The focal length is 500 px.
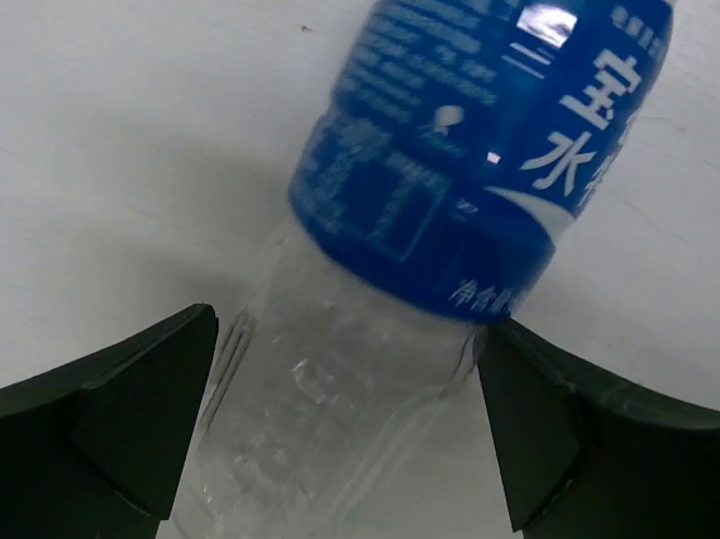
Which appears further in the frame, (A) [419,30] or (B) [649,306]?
(B) [649,306]

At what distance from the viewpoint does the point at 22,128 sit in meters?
0.160

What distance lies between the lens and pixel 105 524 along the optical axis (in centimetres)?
8.9

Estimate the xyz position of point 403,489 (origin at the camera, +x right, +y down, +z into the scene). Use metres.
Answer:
(0.017, 0.087, 0.197)

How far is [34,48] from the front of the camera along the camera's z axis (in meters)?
0.151

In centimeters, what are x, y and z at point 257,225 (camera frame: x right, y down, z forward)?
(-3.4, -1.4, 16.4)

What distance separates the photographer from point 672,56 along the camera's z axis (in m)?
0.134

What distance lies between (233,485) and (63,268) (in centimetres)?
10.1

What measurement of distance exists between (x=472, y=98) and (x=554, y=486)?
0.073m

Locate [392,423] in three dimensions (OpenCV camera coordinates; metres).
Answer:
(0.011, 0.053, 0.171)

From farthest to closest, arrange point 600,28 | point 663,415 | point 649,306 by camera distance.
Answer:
point 649,306, point 600,28, point 663,415

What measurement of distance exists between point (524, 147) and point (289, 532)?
17.3 cm

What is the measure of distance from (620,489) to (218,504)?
170mm

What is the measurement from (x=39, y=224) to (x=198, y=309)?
0.256ft

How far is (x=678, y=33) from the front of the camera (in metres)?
0.132

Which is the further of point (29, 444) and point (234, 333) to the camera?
point (234, 333)

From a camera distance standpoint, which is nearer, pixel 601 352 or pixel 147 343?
pixel 147 343

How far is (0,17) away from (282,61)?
88 millimetres

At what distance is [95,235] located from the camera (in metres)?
0.172

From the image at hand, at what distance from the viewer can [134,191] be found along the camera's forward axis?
0.164 meters

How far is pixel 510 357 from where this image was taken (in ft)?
0.367

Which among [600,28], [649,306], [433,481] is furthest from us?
[433,481]

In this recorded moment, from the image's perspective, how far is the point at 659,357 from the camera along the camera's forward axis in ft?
0.544
